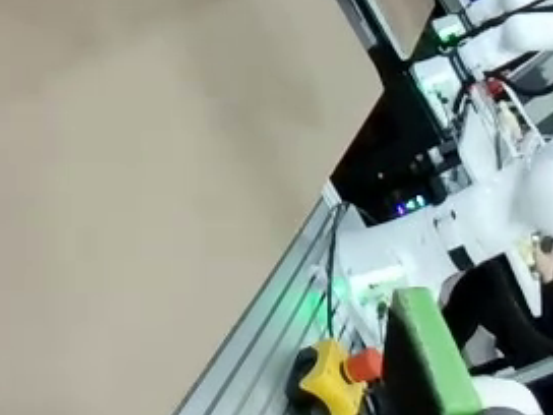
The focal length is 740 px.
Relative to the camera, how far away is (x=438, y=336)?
0.131 metres

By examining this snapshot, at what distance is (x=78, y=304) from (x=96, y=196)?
81 mm

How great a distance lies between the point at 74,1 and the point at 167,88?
109 millimetres

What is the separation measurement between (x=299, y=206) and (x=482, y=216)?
0.407 m

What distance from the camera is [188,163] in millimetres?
575

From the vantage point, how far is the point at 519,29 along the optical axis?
75.77 inches

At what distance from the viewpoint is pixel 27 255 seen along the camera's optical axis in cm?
39.0

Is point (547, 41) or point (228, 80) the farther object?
point (547, 41)

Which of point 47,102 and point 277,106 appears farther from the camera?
point 277,106

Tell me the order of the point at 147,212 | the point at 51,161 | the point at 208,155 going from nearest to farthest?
1. the point at 51,161
2. the point at 147,212
3. the point at 208,155

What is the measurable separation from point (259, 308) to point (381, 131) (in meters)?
1.488

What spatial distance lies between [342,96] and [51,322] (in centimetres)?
66.7

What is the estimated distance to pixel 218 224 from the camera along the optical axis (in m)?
0.580

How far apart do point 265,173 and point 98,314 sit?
295mm

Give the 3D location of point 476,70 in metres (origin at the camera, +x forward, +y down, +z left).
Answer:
(2.190, -0.406, -0.624)

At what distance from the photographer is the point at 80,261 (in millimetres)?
426

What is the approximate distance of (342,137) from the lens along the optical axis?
914mm

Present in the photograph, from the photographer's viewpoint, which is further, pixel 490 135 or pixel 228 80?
pixel 490 135

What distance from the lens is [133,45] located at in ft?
1.880

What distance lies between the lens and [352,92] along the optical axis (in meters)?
1.025

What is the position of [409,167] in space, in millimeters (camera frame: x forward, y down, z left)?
(2309, -119, -423)

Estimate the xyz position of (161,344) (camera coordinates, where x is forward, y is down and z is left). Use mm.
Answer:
(460, 88, 71)

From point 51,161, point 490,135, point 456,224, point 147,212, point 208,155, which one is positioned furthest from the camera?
point 490,135
